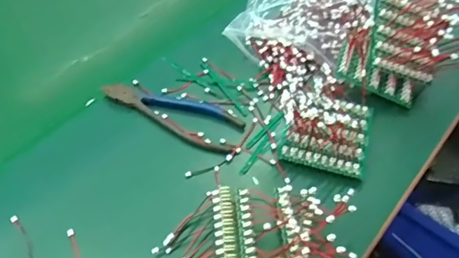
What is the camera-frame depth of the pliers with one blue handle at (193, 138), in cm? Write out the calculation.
Edges: (103, 92), (245, 125)
Actual size across the line of sight ≈ 14.4 cm
Apparent size = √((245 − 103)² + (125 − 92)²) = 146 px
Focal length ≈ 470 px
Distance from the camera = focal length × actual size ÷ apparent size = 470 × 14.4 ÷ 146 = 46.4 cm
